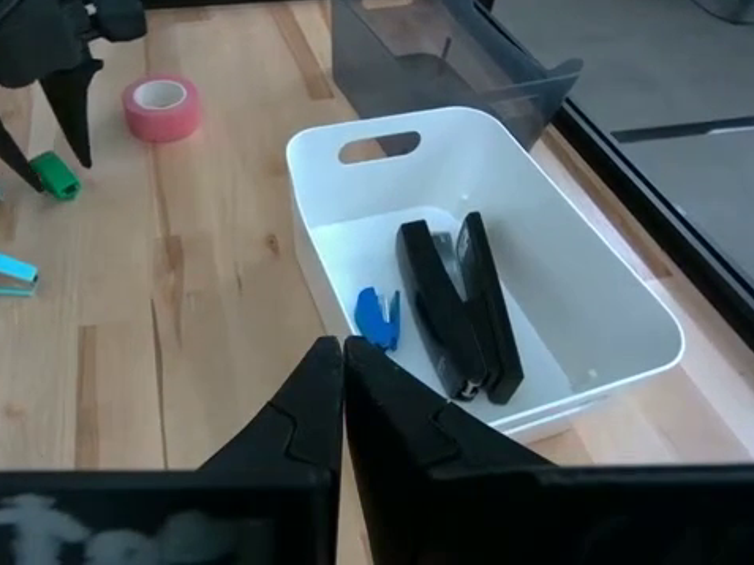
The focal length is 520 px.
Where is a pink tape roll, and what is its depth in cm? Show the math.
Pixel: (162, 105)
Endpoints: (124, 109), (199, 109)
Size in the image = 199 - 124 = 75 px
Real size ≈ 6.0 cm
Distance from the camera = focal length × real size / size in the image = 520 × 6.0 / 75 = 41.6 cm
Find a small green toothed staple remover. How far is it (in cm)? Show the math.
Pixel: (52, 174)
Endpoints: (39, 155), (72, 198)
Size in the image = √((72 - 39)² + (198 - 155)²) = 54 px
Real size ≈ 3.9 cm
Distance from the camera = focal length × real size / size in the image = 520 × 3.9 / 54 = 37.6 cm
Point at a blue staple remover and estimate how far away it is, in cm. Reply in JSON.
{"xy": [378, 317], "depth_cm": 29.9}
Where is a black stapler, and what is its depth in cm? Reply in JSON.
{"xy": [456, 304], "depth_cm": 28.9}
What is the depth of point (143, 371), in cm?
29.3
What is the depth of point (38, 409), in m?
0.276
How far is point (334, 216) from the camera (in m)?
0.361
